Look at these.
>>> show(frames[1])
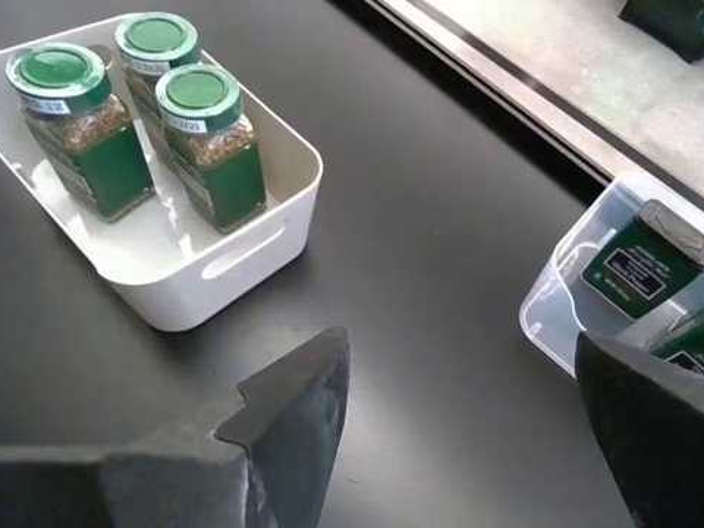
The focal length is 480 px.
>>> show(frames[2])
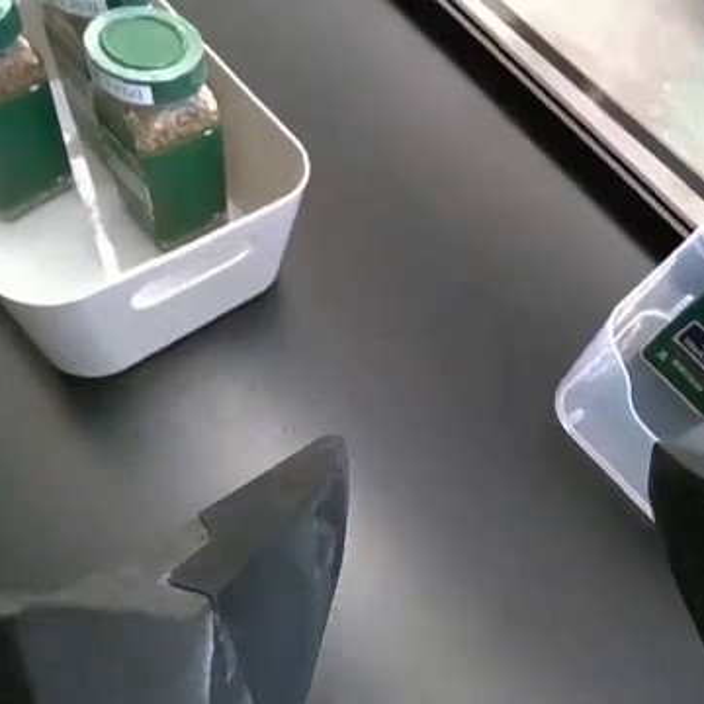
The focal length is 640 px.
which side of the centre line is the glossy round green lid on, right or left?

left

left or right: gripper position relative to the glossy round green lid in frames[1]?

right

